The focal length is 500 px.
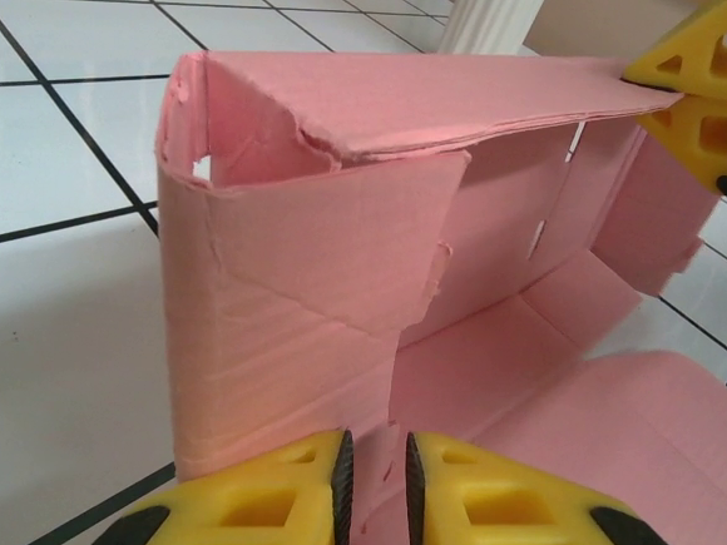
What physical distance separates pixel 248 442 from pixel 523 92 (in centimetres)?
8.1

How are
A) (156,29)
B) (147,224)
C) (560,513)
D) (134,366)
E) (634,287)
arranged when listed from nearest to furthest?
(560,513), (134,366), (147,224), (634,287), (156,29)

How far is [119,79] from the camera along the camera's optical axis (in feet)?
0.84

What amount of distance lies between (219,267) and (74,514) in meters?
0.10

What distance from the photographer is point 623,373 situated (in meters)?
0.20

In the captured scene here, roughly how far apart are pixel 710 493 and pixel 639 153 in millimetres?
134

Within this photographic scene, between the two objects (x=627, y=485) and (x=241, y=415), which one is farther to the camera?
(x=627, y=485)

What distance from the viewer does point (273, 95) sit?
0.07m

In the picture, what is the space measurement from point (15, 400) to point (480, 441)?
0.14 meters

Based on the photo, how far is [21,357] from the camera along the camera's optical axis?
137 mm

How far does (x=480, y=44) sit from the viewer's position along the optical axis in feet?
1.17

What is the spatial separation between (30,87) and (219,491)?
0.785 feet

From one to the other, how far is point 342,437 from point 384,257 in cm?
3.4

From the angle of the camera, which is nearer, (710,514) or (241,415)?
(241,415)

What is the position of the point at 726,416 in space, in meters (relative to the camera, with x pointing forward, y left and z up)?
(0.197, -0.148, -0.059)

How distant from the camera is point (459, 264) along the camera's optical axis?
0.571ft

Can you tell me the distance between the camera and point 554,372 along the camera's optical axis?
195mm

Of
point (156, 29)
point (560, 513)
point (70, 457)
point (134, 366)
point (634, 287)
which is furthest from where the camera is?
point (156, 29)

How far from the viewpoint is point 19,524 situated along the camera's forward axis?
110mm

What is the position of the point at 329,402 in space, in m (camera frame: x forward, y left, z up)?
(0.082, 0.006, -0.022)

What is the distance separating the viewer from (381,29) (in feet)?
1.46

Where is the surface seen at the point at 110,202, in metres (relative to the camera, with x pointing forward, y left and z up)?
(0.191, 0.097, 0.027)

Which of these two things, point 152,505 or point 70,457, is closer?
point 152,505
